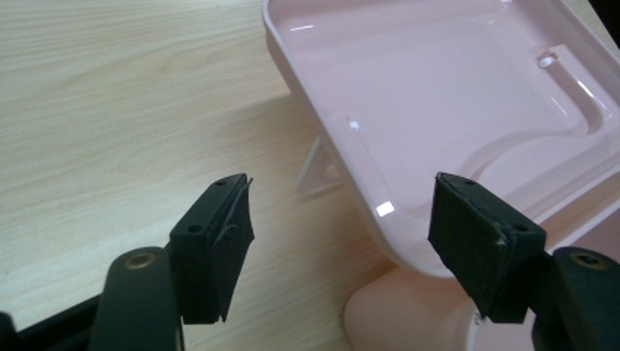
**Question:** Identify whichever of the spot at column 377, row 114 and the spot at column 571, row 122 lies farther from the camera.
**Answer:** the spot at column 571, row 122

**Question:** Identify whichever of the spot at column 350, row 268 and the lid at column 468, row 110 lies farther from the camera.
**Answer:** the spot at column 350, row 268

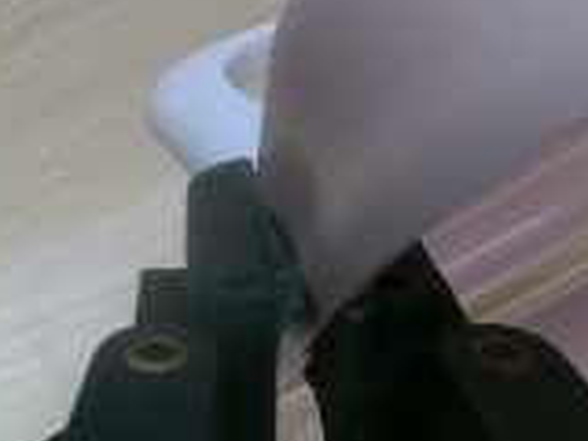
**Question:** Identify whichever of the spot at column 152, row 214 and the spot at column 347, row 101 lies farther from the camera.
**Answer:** the spot at column 152, row 214

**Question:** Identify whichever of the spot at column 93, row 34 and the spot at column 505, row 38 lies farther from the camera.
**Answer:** the spot at column 93, row 34

